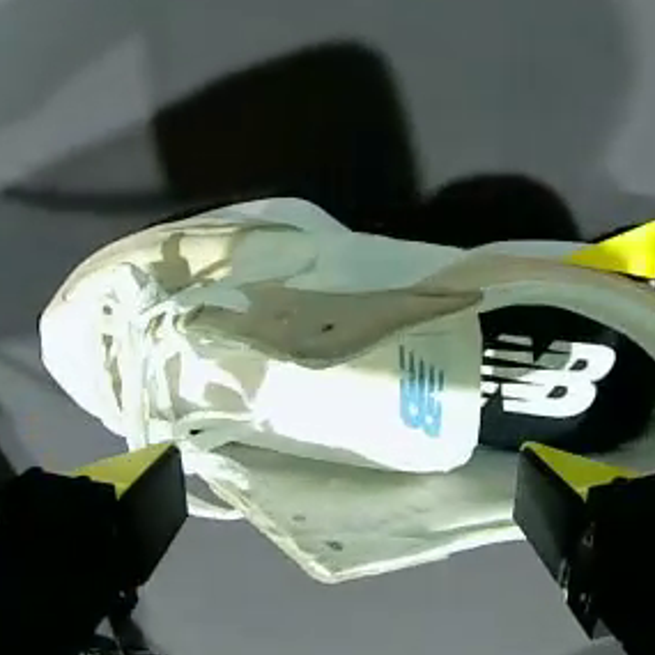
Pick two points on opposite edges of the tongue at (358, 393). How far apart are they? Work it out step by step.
Actual span ~ 7.0 cm
Edges: (256, 393), (479, 393)
Span in the image = 479 - 256 = 223 px
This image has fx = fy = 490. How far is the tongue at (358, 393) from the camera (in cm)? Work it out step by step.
Distance = focal length * actual span / span in the image = 490 * 7.0 / 223 = 15.4 cm
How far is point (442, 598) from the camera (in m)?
0.237
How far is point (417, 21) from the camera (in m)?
0.195
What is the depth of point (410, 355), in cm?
14.0
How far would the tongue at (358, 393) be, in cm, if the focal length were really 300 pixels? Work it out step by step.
Distance = focal length * actual span / span in the image = 300 * 7.0 / 223 = 9.4 cm
